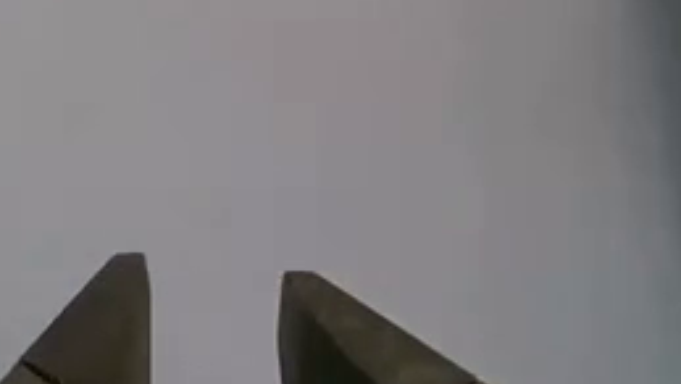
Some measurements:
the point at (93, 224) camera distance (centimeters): 18
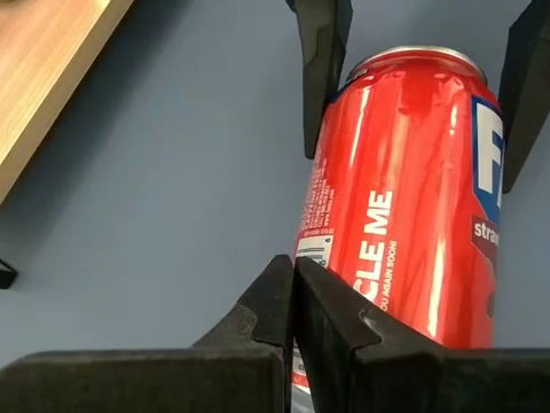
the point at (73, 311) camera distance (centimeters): 18
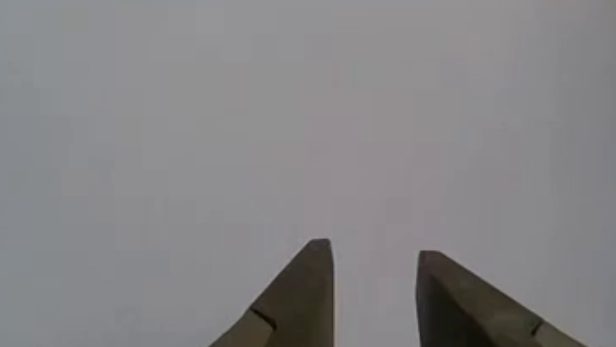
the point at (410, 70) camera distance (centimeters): 22
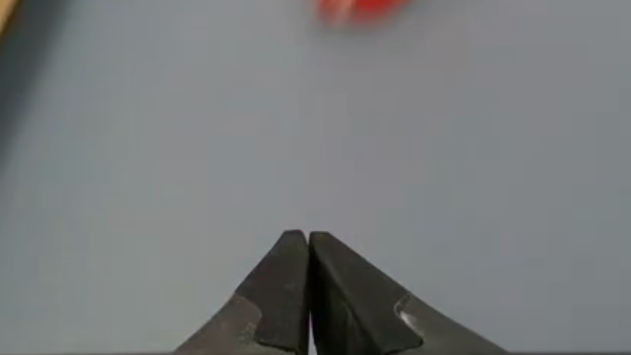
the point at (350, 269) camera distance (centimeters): 9
